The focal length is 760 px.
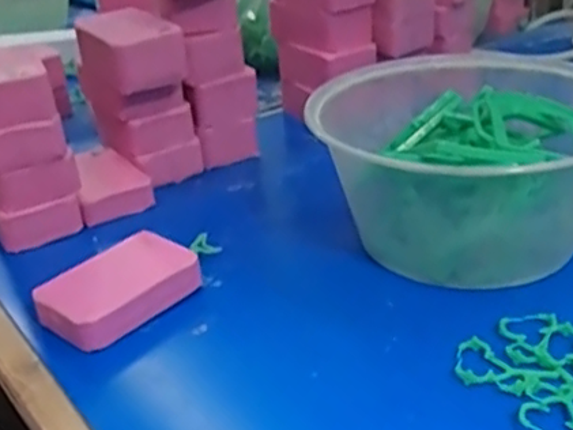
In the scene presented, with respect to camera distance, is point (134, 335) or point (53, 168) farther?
point (53, 168)

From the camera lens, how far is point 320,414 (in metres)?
0.302

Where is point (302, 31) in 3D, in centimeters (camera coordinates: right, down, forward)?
(1.2, -13.3, 54.9)

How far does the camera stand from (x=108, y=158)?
50.5cm

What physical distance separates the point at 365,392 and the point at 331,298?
0.236ft

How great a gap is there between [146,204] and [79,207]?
0.040 metres

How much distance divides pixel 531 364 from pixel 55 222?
0.900 feet

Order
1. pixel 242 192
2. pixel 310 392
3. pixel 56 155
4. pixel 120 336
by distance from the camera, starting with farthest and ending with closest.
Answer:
1. pixel 242 192
2. pixel 56 155
3. pixel 120 336
4. pixel 310 392

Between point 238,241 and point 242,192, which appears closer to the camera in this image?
point 238,241

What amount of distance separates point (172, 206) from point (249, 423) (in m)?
0.204

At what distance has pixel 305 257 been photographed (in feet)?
1.356

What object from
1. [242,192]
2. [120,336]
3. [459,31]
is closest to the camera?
[120,336]

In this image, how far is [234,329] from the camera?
1.165ft

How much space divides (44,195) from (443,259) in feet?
0.737

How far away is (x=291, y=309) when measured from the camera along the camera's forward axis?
1.206ft

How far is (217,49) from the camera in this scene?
48.1 centimetres

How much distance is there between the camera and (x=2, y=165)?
415 millimetres

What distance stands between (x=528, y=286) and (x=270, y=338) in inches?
5.03

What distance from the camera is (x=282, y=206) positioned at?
47.1cm

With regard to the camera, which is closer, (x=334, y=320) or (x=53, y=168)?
(x=334, y=320)

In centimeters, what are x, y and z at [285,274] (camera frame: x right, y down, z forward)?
(-0.1, 3.1, 39.8)

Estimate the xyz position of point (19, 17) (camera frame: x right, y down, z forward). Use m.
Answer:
(-0.290, -0.215, 0.836)

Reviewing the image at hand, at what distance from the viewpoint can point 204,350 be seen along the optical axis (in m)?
0.342
